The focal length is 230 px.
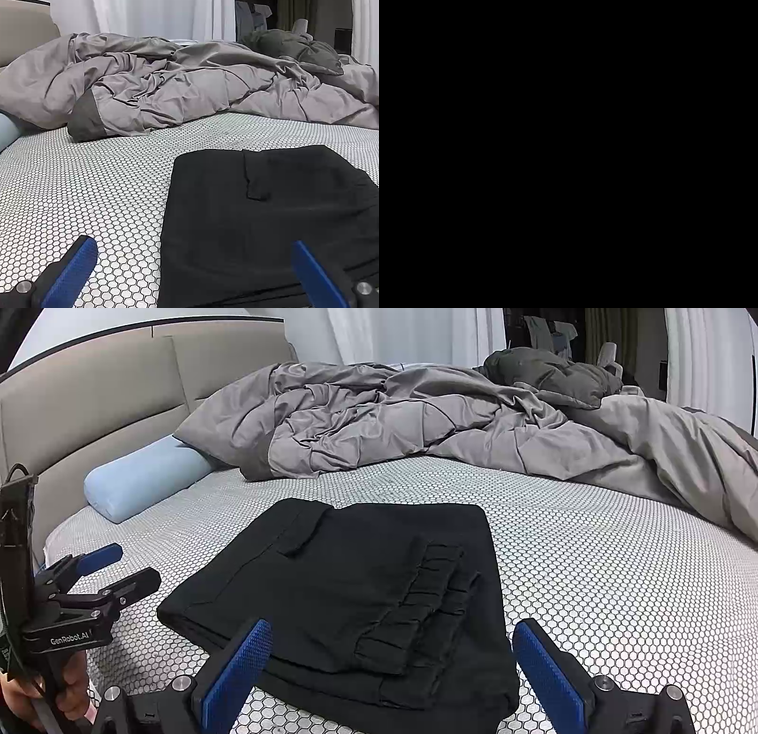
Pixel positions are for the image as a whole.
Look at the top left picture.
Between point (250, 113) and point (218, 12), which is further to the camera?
point (218, 12)

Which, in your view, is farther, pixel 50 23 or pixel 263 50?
pixel 50 23

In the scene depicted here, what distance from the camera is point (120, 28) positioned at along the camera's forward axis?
5.613 feet

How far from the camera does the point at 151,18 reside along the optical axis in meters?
1.676

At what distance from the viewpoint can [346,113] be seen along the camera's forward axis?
2.363ft

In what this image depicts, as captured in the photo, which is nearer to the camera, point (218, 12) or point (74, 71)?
point (74, 71)

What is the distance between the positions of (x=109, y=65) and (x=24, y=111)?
0.374 meters

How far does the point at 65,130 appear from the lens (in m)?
0.722

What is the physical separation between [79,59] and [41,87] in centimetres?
20.8

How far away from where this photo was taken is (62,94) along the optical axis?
2.439 ft

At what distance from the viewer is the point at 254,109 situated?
0.811 meters

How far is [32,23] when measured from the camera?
4.296 ft

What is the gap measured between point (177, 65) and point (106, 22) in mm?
1235

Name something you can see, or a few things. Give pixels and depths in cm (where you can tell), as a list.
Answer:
- crumpled grey duvet (219, 92): 80.9 cm
- honeycomb-patterned mattress (68, 205)

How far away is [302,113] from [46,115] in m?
0.911

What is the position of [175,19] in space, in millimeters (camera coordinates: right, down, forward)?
(-117, -1099, 1659)

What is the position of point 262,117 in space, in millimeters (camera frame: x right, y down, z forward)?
(256, -132, 783)

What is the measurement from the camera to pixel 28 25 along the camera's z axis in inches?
49.71
